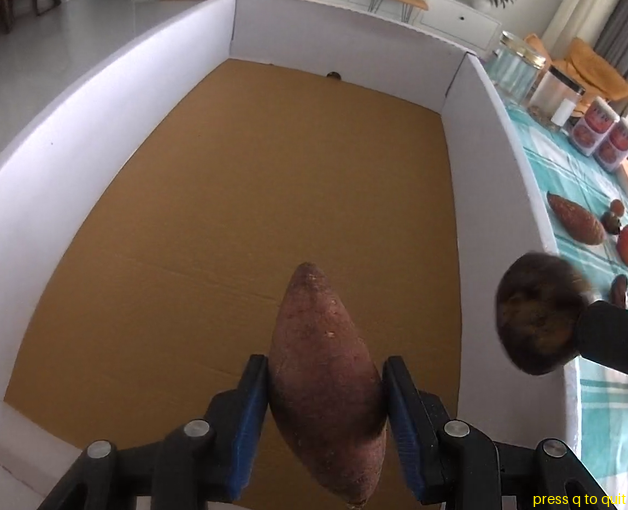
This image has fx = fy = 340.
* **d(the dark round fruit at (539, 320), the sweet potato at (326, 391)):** 8.3 cm
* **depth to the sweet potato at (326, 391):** 9.4 cm
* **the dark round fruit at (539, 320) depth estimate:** 10.5 cm
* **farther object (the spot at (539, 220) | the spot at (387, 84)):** The spot at (387, 84)
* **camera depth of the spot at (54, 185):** 16.5 cm
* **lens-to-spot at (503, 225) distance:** 20.5 cm
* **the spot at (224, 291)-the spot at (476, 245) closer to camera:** The spot at (224, 291)
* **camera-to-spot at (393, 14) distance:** 206.6 cm
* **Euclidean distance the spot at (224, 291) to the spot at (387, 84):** 31.4 cm
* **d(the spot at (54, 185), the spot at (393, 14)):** 273.8 cm
